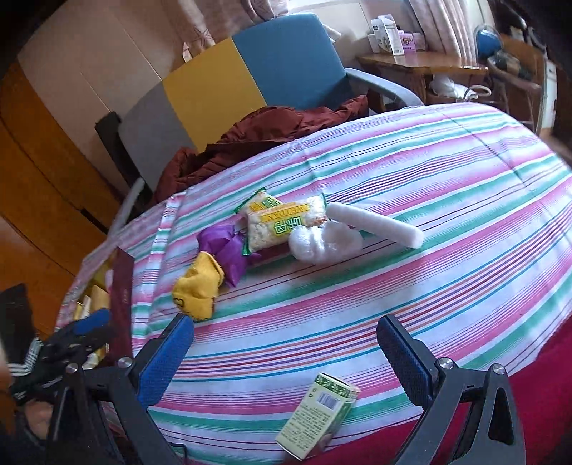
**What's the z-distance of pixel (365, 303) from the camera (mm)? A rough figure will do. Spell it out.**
One hundred ninety-seven millimetres.

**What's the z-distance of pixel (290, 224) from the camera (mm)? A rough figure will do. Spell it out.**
Two hundred forty-eight millimetres.

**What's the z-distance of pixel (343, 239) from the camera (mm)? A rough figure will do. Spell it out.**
Two hundred fourteen millimetres.

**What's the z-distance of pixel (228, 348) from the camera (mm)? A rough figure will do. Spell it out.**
Two hundred twenty-three millimetres.

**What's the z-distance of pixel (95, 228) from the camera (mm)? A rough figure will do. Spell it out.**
One thousand twenty millimetres.

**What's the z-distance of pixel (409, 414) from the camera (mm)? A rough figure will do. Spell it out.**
One hundred twenty millimetres.

